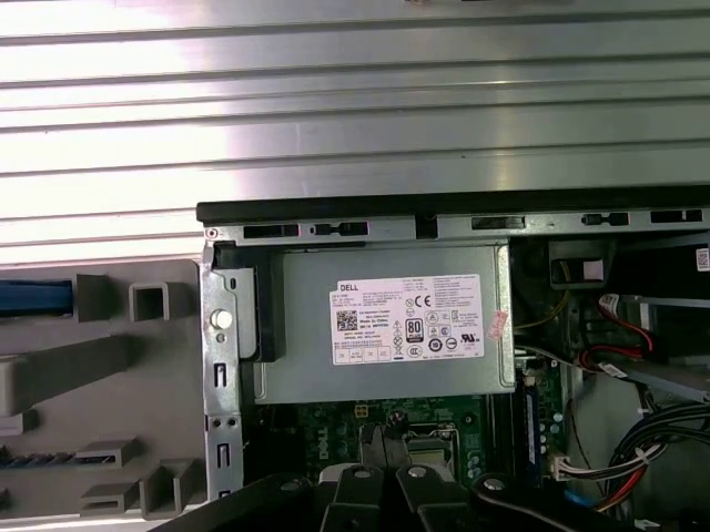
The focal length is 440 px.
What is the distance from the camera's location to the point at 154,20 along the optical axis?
1.240ft

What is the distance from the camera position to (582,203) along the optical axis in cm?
21.5

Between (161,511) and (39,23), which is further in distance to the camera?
(39,23)

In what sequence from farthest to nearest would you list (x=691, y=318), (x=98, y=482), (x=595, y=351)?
(x=98, y=482) → (x=595, y=351) → (x=691, y=318)

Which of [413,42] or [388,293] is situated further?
[413,42]

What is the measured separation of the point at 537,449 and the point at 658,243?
174mm

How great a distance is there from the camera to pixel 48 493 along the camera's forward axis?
0.358m

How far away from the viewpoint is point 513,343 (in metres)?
0.224

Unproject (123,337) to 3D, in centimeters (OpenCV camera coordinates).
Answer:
(-19.4, 5.6, 36.7)

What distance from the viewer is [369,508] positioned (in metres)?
0.093

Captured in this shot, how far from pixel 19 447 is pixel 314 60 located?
0.411 metres

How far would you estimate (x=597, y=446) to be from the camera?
1.211 feet

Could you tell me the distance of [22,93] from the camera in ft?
1.230

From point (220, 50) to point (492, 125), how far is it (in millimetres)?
247

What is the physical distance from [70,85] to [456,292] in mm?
376

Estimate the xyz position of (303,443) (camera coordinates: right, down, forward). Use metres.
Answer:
(-0.035, 0.119, 0.301)

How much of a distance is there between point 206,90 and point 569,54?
12.71 inches

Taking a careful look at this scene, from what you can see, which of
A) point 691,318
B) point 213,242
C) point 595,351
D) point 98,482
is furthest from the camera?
point 98,482

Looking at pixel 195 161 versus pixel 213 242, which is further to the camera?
pixel 195 161

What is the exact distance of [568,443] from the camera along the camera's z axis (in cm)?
36.2

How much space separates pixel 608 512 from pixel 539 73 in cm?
36.2

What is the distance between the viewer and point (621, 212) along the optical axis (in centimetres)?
21.8

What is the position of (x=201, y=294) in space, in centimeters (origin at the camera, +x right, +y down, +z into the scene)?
(-7.3, 1.1, 20.8)
